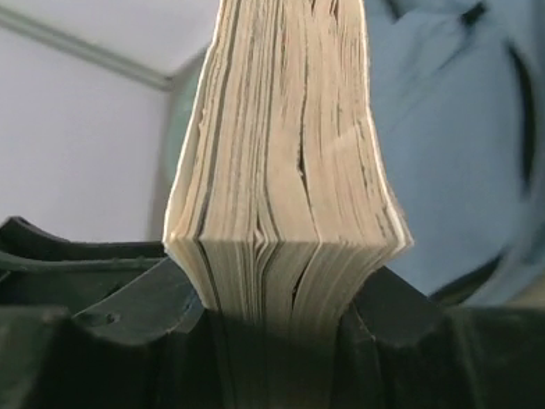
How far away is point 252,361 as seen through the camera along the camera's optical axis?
94mm

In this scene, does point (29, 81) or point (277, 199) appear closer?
point (277, 199)

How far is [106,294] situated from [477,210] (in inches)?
9.79

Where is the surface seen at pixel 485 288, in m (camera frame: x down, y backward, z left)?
(0.054, -0.354, -0.139)

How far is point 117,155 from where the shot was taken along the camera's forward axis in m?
0.960

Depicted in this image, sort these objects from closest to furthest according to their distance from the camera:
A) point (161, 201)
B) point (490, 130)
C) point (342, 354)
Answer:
point (342, 354), point (490, 130), point (161, 201)

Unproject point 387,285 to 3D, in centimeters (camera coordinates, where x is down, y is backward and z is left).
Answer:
(1.4, -9.4, -2.0)

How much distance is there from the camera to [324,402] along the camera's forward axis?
0.105 m

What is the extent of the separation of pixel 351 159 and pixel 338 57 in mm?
20

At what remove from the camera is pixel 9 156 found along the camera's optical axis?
2.799 feet

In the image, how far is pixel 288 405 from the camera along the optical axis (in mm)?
106

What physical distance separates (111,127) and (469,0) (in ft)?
2.316

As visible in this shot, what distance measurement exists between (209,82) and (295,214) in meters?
0.026

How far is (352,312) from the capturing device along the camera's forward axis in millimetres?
83

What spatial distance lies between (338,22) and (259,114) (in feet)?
0.078

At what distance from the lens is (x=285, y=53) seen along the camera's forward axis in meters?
0.088

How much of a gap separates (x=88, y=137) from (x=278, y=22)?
2.979ft

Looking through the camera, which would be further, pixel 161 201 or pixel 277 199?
pixel 161 201

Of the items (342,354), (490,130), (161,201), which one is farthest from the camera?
(161,201)

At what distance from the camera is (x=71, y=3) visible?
862 mm

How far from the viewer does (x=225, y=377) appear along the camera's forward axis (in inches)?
3.86

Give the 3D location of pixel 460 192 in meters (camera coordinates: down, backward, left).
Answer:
(-0.009, -0.392, -0.137)
